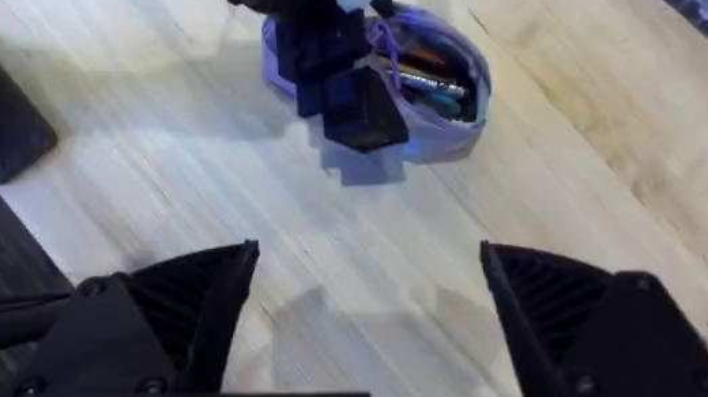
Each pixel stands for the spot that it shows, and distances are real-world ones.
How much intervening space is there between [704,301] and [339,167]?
36.7 centimetres

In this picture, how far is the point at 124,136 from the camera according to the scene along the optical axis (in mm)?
467

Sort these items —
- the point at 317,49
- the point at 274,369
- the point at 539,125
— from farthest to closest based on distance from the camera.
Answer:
the point at 539,125
the point at 274,369
the point at 317,49

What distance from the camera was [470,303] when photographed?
1.491 ft

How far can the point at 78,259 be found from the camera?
0.450 metres

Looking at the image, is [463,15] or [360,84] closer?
[360,84]

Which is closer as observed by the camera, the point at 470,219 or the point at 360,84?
the point at 360,84

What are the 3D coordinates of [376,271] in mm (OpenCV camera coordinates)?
(21, 67, 456)

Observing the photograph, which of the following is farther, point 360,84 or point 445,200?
point 445,200

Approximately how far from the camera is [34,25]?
478 millimetres

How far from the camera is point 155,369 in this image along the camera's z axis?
11.3 cm

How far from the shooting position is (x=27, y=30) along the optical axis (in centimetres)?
47.8

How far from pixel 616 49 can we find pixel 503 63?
11.6 cm

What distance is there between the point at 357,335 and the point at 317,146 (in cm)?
17.9

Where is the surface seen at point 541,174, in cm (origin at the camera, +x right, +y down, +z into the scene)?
(17.9, -2.3, 47.3)

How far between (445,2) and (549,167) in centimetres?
19.3

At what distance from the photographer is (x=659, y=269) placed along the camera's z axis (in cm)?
46.4

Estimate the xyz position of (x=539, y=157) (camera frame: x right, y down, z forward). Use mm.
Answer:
(179, -40, 476)

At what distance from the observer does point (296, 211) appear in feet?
1.515

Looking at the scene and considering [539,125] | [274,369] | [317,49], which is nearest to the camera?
[317,49]

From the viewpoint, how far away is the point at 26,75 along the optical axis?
0.472 metres

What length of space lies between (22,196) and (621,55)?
1.920ft

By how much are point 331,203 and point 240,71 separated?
6.05 inches
